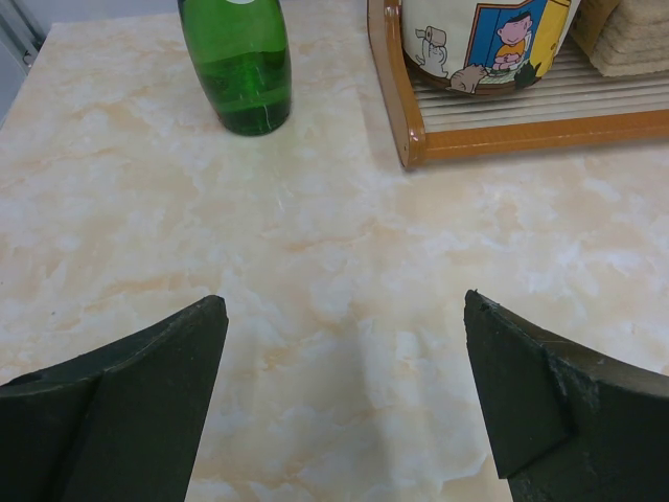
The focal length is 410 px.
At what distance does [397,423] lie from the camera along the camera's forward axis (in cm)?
20.5

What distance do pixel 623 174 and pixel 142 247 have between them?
335 millimetres

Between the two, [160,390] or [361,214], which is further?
[361,214]

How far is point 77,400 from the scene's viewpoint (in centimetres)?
6.8

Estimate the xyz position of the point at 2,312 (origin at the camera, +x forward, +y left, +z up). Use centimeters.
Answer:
(24.8, 20.7, -3.7)

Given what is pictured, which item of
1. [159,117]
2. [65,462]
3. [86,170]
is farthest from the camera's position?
[159,117]

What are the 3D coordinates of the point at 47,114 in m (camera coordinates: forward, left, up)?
(0.347, 0.251, 0.118)

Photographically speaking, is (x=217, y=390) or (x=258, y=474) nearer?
(x=258, y=474)

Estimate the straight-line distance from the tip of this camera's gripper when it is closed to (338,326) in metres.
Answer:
0.088

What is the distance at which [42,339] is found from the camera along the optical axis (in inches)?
9.35

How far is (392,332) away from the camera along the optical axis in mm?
231

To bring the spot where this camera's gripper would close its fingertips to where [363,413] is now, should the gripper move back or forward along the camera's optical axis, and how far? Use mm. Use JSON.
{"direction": "forward", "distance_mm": 59}

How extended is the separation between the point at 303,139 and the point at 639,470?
11.43 inches

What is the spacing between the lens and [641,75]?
329 millimetres

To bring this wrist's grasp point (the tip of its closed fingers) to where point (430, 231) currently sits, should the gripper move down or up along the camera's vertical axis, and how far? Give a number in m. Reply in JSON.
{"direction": "up", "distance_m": 0.032}

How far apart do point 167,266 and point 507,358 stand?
21.8 cm

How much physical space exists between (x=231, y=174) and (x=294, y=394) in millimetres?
167

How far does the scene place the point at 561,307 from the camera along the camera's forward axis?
23.4cm

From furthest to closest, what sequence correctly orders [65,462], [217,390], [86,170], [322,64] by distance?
1. [322,64]
2. [86,170]
3. [217,390]
4. [65,462]

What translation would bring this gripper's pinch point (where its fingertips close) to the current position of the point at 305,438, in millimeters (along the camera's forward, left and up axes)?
(54, 18, -74)

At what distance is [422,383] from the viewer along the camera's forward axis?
0.215 metres

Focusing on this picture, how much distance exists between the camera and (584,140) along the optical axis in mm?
277

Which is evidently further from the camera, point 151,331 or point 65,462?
point 151,331

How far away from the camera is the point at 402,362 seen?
0.222 meters

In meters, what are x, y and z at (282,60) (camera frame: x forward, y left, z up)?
(0.282, 0.040, 0.133)
